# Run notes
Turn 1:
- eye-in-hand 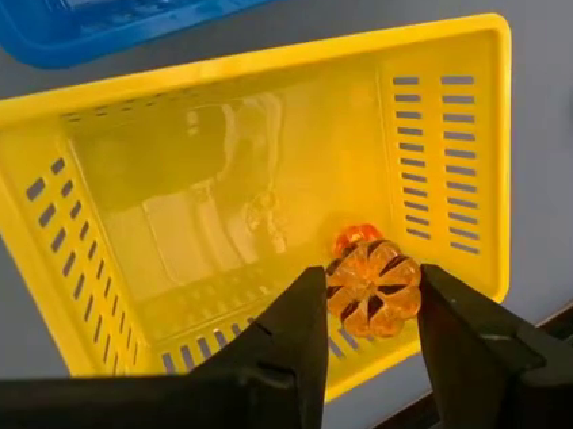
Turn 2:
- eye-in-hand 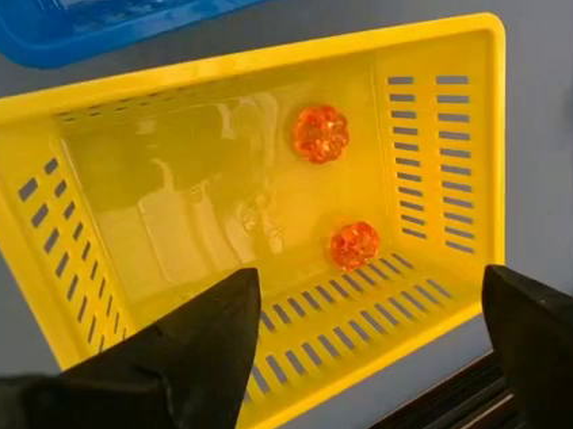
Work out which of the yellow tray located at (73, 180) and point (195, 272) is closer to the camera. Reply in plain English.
The yellow tray located at (73, 180), by the look of it.
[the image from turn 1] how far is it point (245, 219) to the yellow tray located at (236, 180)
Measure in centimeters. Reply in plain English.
~1.7 centimeters
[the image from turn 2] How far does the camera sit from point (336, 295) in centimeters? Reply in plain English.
It's roughly 19.1 centimeters from the lens.
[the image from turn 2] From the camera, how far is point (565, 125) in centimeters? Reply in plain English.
The camera is 24.7 centimeters from point (565, 125).
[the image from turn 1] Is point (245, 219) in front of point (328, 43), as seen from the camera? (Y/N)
N
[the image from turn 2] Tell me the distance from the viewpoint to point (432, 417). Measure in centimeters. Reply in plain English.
26.1 centimeters or so.
